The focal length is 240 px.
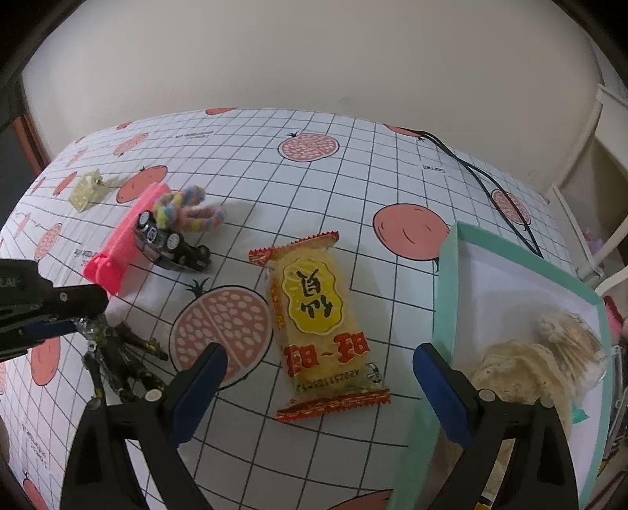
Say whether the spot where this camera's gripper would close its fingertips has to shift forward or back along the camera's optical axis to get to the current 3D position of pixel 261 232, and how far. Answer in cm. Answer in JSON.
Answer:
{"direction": "forward", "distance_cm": 4.4}

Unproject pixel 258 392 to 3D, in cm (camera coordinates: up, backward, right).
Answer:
(-6.3, -11.7, -3.2)

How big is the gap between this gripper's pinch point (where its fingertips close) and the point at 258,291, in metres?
0.05

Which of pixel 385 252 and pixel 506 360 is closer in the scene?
pixel 506 360

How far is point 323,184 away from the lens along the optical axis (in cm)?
20.5

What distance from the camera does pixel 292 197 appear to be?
0.19 m

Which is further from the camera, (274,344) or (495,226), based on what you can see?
(495,226)

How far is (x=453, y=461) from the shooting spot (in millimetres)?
83

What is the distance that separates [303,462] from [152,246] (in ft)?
0.52

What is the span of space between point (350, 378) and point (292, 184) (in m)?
0.17

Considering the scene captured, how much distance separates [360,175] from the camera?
215 mm

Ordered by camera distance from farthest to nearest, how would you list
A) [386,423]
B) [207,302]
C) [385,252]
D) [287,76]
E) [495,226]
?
[287,76] → [495,226] → [385,252] → [207,302] → [386,423]

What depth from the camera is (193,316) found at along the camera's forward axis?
13.6 centimetres

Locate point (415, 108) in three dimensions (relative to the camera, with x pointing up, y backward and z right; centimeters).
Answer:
(23.9, -26.3, 13.9)

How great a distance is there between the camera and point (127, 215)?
150 millimetres

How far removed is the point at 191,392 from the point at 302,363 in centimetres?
5.1

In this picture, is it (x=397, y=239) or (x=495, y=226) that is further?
(x=495, y=226)

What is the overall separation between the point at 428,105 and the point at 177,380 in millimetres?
398

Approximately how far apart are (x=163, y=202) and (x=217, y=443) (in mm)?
159

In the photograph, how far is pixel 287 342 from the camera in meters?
0.11

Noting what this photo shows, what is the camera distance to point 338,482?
9.2 centimetres

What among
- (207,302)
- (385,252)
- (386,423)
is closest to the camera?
(386,423)

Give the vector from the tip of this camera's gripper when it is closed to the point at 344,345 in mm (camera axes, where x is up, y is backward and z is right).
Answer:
(4, 20, 11)

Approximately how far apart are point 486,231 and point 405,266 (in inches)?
2.78

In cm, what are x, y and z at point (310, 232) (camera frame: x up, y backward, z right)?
(3.2, -17.5, -0.6)

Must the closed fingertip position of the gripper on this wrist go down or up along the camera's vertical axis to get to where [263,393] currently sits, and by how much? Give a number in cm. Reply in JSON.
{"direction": "down", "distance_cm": 2.7}

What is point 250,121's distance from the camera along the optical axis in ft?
0.91
